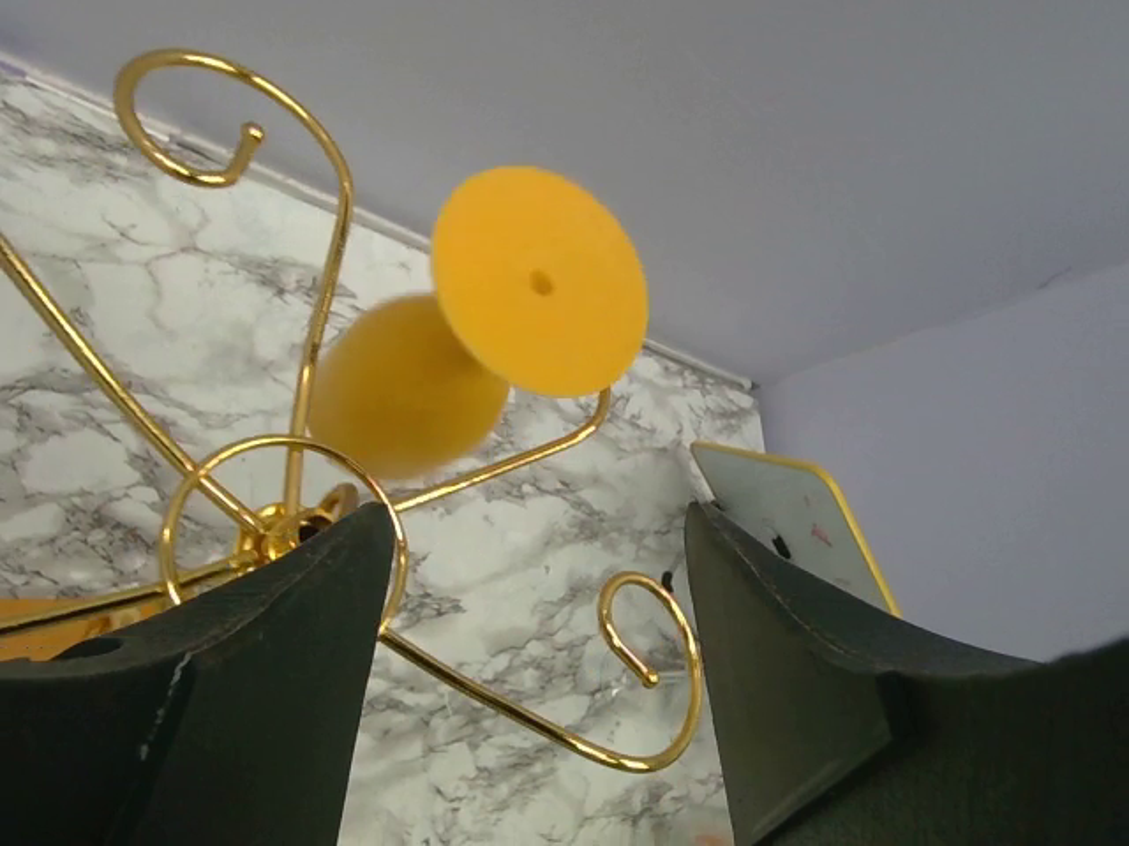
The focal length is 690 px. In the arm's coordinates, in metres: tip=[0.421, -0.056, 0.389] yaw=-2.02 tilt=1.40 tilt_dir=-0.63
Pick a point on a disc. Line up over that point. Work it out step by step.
Disc: at (561, 326)
Spot straight below the gripper: (95, 667)
Gap right in the image ≈ 0.022 m
Gap up in the image ≈ 0.067 m
Image right, in the arm's axes = (cos(yaw), sin(yaw)) = (cos(-2.02), sin(-2.02)) = (-0.434, -0.901)
Image up, in the arm's axes = (-sin(yaw), cos(yaw)) = (0.901, -0.434)
Move = gap right * image right + gap up * image up = 0.022 * (-0.434, -0.901) + 0.067 * (0.901, -0.434) = (0.051, -0.049) m
Goal = tip + move = (0.421, -0.056) + (0.051, -0.049) = (0.472, -0.105) m
Length of the move = sqrt(0.051^2 + (-0.049)^2) = 0.071 m
Lined up before moving (within 0.02 m)? 0.071 >= 0.02, so no
